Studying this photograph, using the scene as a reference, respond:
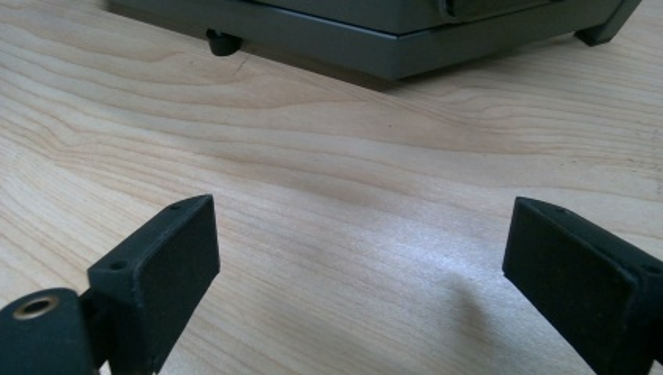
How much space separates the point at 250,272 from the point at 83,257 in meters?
0.07

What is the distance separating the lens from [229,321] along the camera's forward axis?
113mm

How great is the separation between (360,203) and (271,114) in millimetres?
64

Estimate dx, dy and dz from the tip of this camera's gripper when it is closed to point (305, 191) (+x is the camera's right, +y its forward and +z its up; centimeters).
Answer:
(-1.9, 2.8, 0.5)

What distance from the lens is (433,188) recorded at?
137 mm

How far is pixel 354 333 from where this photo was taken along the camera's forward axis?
0.11 m

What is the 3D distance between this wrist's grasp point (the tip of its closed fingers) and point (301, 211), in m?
0.03

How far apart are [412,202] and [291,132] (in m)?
0.06

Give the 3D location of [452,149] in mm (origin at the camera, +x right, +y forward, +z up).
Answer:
(53, 147, 16)

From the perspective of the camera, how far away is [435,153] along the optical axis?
14.6 centimetres

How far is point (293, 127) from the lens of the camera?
0.521ft

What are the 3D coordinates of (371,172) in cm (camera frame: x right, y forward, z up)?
(1.7, 14.4, 0.6)

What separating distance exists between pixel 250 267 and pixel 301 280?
1.9cm

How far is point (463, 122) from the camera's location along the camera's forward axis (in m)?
0.15

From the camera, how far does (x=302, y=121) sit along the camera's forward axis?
0.16 meters

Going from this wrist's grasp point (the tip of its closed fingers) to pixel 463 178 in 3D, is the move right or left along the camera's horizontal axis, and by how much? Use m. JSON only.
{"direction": "right", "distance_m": 0.045}

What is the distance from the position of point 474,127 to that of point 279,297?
0.11 meters

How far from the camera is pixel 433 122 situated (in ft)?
0.51

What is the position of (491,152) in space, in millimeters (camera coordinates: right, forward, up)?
(69, 145, 15)

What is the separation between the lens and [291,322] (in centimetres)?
11.2

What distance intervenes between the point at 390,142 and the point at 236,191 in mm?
69
